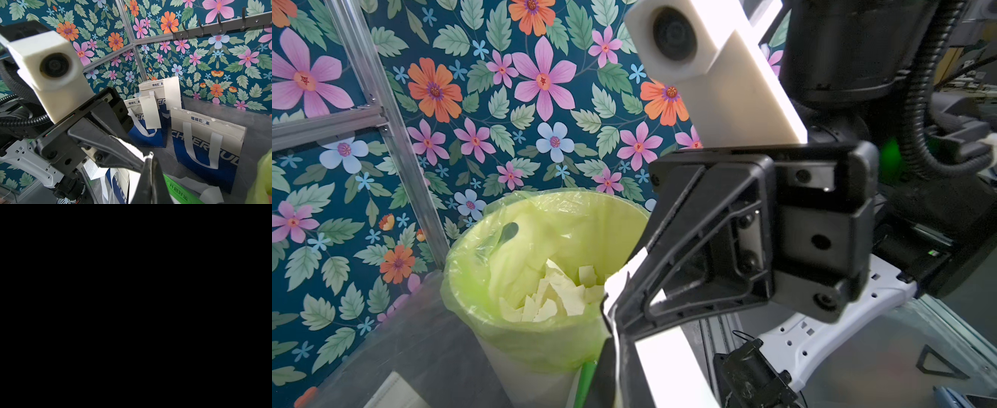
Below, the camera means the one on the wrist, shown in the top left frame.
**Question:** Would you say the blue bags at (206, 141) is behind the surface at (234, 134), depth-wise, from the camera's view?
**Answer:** yes

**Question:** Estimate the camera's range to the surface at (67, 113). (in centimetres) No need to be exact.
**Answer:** about 14 centimetres

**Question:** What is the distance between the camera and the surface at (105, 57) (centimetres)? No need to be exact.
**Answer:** about 79 centimetres

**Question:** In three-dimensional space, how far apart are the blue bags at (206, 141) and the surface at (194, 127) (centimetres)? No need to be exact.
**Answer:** about 5 centimetres

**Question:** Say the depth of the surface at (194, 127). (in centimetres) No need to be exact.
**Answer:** about 32 centimetres

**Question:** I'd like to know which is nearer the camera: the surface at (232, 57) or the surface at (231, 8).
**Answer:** the surface at (231, 8)

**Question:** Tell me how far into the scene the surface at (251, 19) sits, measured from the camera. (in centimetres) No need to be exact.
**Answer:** about 35 centimetres

